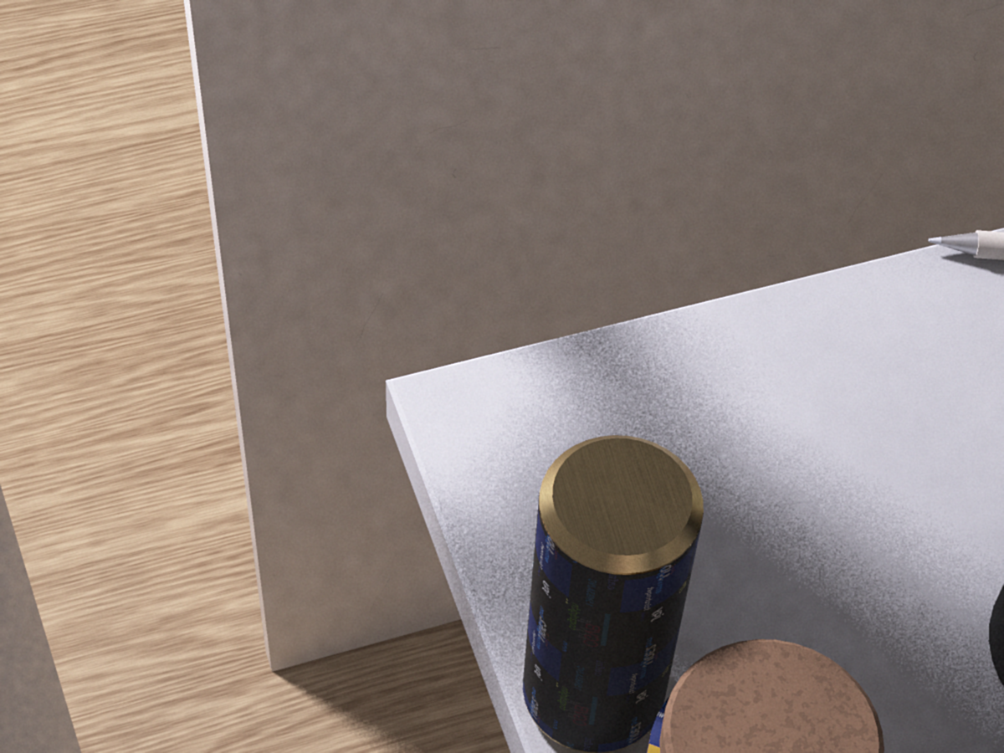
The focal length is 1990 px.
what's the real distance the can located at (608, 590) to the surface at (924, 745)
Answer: The direct distance between the can located at (608, 590) and the surface at (924, 745) works out to 6.8 in.
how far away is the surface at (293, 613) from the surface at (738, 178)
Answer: The distance separating the surface at (738, 178) and the surface at (293, 613) is roughly 21.4 in.
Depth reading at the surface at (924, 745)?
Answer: The picture puts the surface at (924, 745) at a depth of 28.9 in.
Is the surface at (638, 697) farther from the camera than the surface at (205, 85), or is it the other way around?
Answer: Out of the surface at (638, 697) and the surface at (205, 85), the one further from the camera is the surface at (205, 85).
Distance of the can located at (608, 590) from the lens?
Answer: The distance between the lens and the can located at (608, 590) is 24.9 in.
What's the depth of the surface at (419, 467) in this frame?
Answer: The distance between the lens and the surface at (419, 467) is 31.7 in.
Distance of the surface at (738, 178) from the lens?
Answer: Looking through the camera, the surface at (738, 178) is about 54.5 in away.
